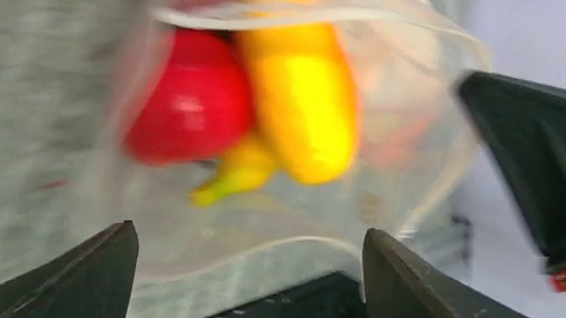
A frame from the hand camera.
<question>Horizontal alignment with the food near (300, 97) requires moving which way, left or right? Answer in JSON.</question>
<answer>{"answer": "right"}</answer>
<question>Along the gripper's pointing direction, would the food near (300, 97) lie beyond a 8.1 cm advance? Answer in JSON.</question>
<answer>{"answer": true}</answer>
